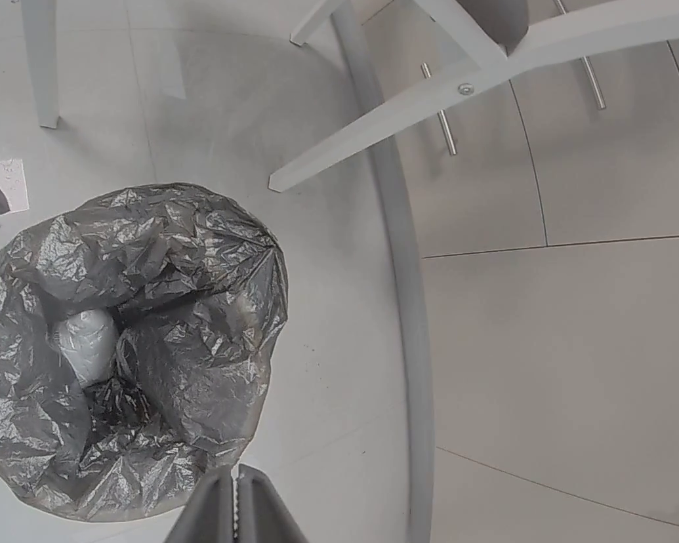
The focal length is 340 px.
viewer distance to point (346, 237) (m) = 0.678
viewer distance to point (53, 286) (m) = 0.161
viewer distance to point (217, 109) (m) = 0.512
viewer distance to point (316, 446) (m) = 0.595
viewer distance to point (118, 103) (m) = 0.401
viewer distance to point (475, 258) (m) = 0.546
